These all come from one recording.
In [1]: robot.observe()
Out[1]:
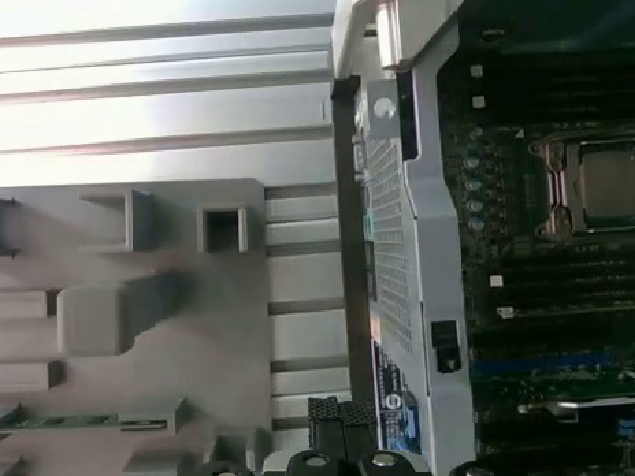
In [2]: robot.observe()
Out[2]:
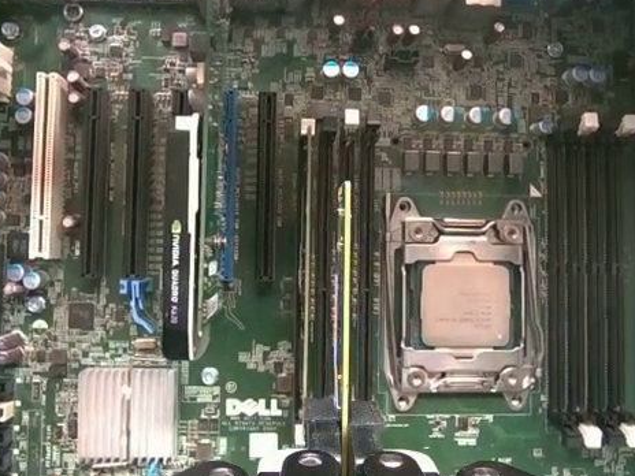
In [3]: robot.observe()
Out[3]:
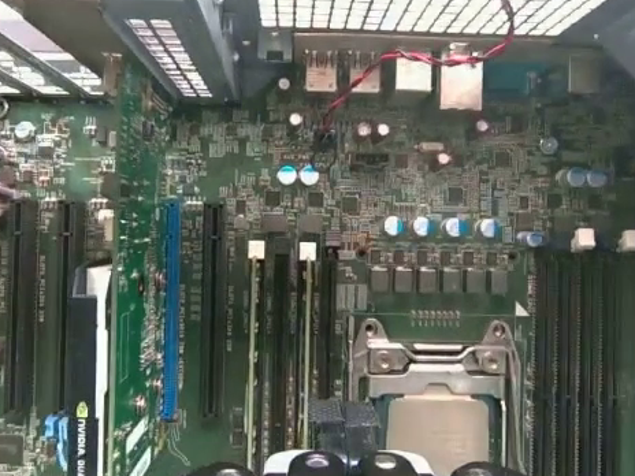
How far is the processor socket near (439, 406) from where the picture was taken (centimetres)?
23.2
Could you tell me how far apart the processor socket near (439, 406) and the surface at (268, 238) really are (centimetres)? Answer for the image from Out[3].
10.1
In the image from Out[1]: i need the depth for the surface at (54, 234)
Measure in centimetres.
36.0
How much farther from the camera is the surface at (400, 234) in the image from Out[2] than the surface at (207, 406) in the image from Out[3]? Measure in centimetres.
4.0
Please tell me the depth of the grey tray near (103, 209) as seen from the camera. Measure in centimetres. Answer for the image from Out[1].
36.1
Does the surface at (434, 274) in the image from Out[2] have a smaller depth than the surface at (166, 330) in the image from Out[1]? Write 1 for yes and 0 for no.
1
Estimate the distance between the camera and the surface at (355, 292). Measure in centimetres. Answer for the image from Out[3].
23.7
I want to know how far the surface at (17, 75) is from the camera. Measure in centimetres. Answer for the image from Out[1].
36.6
